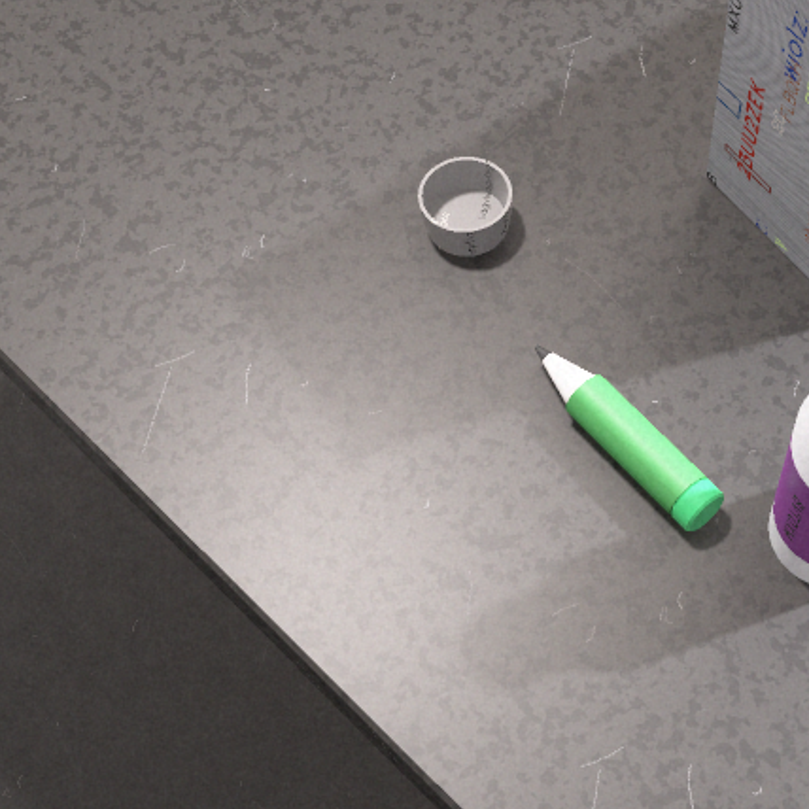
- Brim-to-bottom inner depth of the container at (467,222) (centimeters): 1.7
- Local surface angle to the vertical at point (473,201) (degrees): 90
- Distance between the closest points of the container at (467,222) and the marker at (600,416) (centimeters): 5.3
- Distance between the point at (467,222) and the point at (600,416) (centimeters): 11.3
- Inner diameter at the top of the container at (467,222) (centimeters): 3.5
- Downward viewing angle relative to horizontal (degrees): 60
